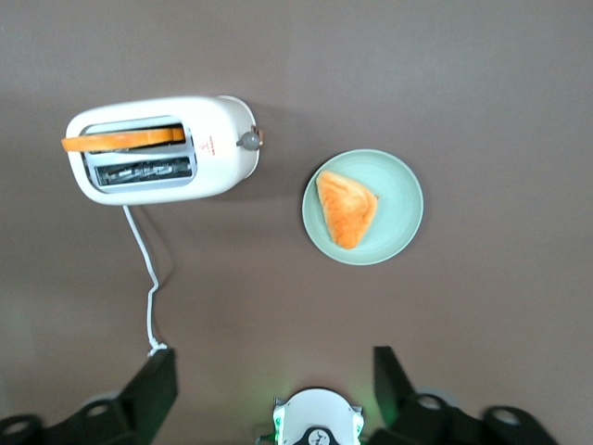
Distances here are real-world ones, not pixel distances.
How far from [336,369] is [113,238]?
503 millimetres

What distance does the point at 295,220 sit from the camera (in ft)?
2.076

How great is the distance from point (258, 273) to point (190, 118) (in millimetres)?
328

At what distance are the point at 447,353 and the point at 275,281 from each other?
1.197 feet

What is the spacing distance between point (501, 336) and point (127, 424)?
745 millimetres

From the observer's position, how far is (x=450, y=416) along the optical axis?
0.302ft

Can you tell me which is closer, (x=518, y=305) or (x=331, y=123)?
(x=331, y=123)

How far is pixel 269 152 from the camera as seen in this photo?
23.62 inches

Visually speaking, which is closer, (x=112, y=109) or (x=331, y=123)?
(x=112, y=109)

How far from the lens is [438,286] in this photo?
65.4cm

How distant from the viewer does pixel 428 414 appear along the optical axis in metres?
0.090

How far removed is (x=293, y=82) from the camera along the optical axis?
56.6 cm

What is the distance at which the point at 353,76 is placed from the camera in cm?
55.7

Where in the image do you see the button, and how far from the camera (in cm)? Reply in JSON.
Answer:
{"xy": [248, 140], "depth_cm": 45.8}

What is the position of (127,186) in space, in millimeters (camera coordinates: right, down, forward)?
(-228, -48, 468)

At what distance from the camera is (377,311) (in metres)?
0.676

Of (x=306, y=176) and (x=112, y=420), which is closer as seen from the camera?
(x=112, y=420)

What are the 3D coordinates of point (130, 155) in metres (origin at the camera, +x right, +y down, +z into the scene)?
(-0.218, -0.087, 0.453)
